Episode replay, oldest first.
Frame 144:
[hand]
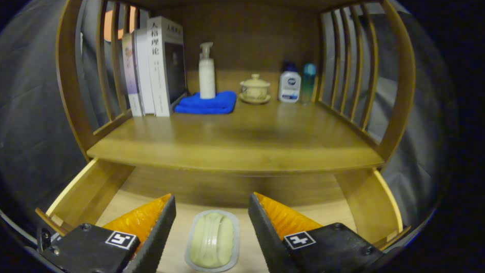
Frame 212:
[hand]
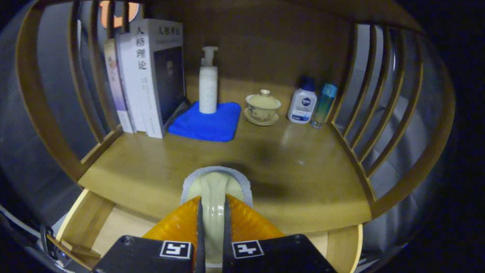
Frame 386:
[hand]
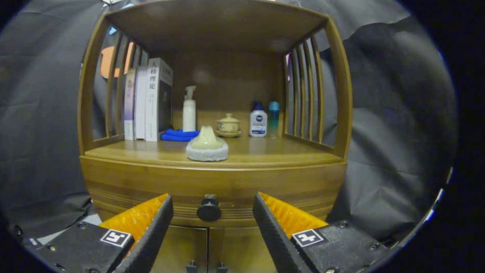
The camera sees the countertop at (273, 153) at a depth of 343 millimeters.
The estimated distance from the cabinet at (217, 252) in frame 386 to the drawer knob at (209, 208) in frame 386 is 186 millimeters.
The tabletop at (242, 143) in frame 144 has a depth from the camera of 257 millimeters.
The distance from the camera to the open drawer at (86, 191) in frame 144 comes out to 166 millimeters.
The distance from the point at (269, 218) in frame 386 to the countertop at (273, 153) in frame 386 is 244 millimeters.
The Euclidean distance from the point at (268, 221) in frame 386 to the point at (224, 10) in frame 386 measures 459 millimeters.
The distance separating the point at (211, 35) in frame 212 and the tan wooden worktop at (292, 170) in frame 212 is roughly 378 millimeters.
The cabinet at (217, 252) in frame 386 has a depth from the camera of 267 millimeters.
